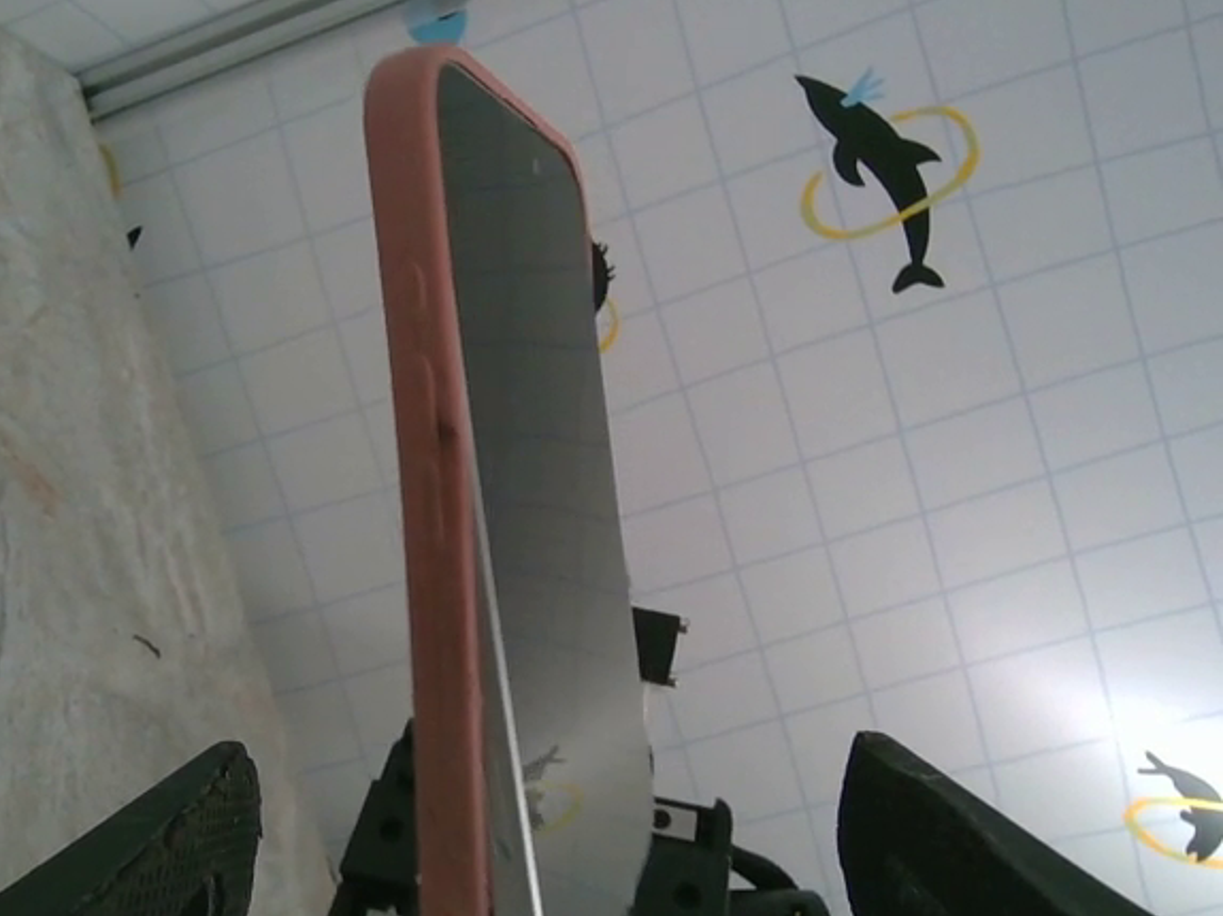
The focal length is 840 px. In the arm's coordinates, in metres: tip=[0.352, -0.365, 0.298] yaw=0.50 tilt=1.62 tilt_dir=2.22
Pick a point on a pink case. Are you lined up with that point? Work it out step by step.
Pink case: at (435, 446)
Where the gripper would land if lowered straight down: left of the image
Offset right in the image ≈ -0.034 m (measured parallel to the ground, though from here the point appears right of the landing spot)
Offset up in the image ≈ 0.033 m
Image right, in the arm's axes = (cos(yaw), sin(yaw)) = (cos(0.50), sin(0.50)) = (0.878, 0.479)
Image up, in the arm's axes = (-sin(yaw), cos(yaw)) = (-0.479, 0.878)
Move = offset right × image right + offset up × image up = -0.034 × (0.878, 0.479) + 0.033 × (-0.479, 0.878) = (-0.046, 0.013) m
New position = tip + move = (0.352, -0.365) + (-0.046, 0.013) = (0.306, -0.352) m
Length of the move = √((-0.046)² + 0.013²) = 0.048 m
Lined up (within 0.02 m)? 0.048 ≥ 0.02, so no
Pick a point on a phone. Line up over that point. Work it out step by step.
Phone: at (529, 723)
Where the gripper would land if lowered straight down: left of the image
Offset right in the image ≈ 0.008 m
Offset up in the image ≈ 0.027 m
Image right, in the arm's axes = (cos(yaw), sin(yaw)) = (cos(0.50), sin(0.50)) = (0.878, 0.479)
Image up, in the arm's axes = (-sin(yaw), cos(yaw)) = (-0.479, 0.878)
Move = offset right × image right + offset up × image up = 0.008 × (0.878, 0.479) + 0.027 × (-0.479, 0.878) = (-0.006, 0.028) m
New position = tip + move = (0.352, -0.365) + (-0.006, 0.028) = (0.346, -0.337) m
Length of the move = √((-0.006)² + 0.028²) = 0.029 m
Lined up before the move (within 0.02 m)? 0.029 ≥ 0.02, so no
